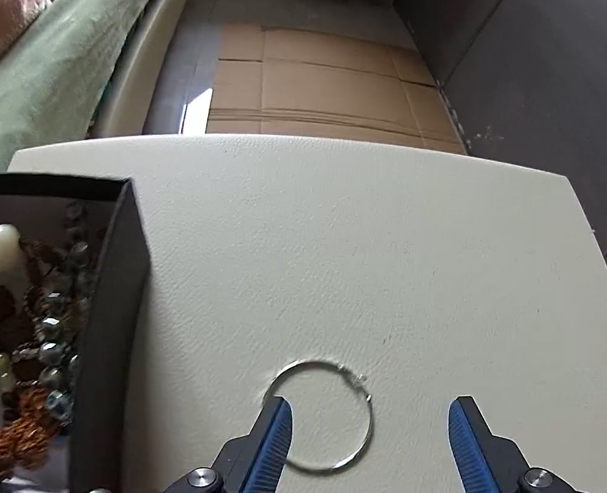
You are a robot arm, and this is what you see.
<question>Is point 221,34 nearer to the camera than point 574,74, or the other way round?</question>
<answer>point 574,74</answer>
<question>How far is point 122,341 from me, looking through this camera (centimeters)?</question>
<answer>approximately 13.5 cm</answer>
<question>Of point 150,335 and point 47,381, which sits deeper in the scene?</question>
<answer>point 150,335</answer>
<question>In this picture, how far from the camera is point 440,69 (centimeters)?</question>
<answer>approximately 107.5 cm</answer>
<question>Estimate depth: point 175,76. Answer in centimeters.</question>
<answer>approximately 90.3 cm</answer>
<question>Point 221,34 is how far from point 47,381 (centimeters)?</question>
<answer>approximately 118.7 cm</answer>
